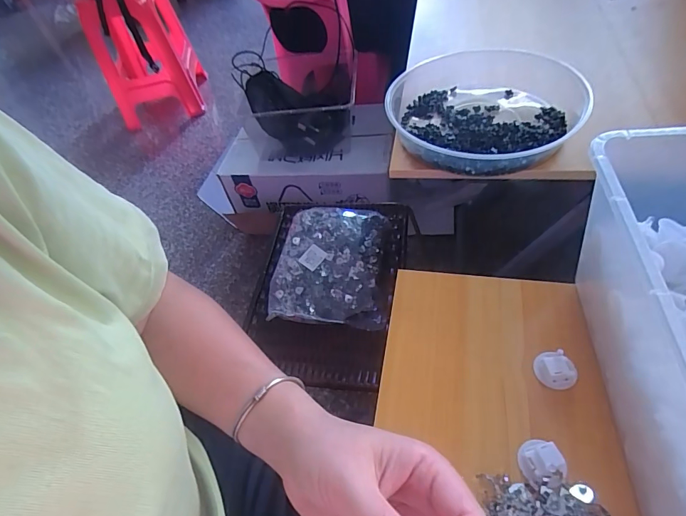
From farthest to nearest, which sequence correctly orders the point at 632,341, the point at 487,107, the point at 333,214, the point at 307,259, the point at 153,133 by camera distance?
the point at 153,133 > the point at 333,214 > the point at 307,259 > the point at 487,107 > the point at 632,341

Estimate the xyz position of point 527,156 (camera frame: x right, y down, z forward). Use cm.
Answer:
(20.0, -11.0, 44.5)

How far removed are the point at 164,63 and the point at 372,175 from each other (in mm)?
1823

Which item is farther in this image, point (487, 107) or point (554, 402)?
point (487, 107)

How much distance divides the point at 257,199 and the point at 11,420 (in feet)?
3.416

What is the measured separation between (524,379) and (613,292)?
101 mm

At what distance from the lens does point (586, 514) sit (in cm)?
27.4

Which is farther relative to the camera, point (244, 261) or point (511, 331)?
point (244, 261)

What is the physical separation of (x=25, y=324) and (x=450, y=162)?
0.416 metres

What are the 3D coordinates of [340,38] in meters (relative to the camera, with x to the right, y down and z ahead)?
(-0.010, -0.687, 1.278)

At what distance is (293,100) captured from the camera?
116.4 cm

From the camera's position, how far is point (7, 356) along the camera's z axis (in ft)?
0.561

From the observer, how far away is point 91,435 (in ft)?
0.581

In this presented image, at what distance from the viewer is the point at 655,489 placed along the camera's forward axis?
0.862 ft

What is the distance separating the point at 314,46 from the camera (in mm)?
1418

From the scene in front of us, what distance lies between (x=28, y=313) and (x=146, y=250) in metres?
0.128

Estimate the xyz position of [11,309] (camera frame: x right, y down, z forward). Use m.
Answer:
(-0.153, 0.024, 0.179)

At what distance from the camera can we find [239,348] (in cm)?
29.4

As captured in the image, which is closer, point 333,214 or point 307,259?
point 307,259

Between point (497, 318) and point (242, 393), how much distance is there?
0.825 ft

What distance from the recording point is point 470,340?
374mm

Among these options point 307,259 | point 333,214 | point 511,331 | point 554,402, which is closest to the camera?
point 554,402

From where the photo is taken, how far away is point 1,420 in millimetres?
162
